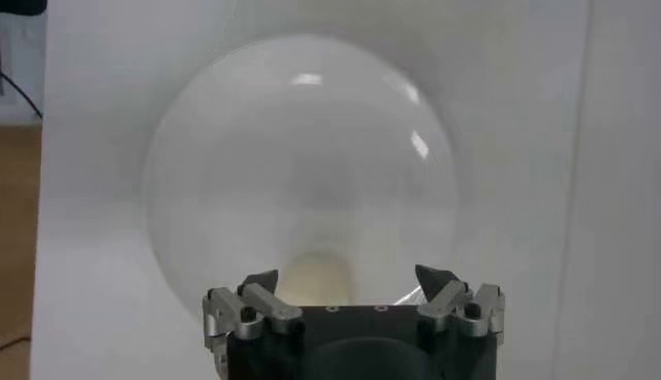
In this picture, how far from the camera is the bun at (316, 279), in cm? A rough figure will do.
37 centimeters
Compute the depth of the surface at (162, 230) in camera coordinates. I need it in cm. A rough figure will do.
32 centimeters
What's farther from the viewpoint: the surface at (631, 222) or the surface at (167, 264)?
the surface at (631, 222)
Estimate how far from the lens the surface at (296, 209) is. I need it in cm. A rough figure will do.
36 centimeters
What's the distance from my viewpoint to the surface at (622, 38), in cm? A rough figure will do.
44 centimeters
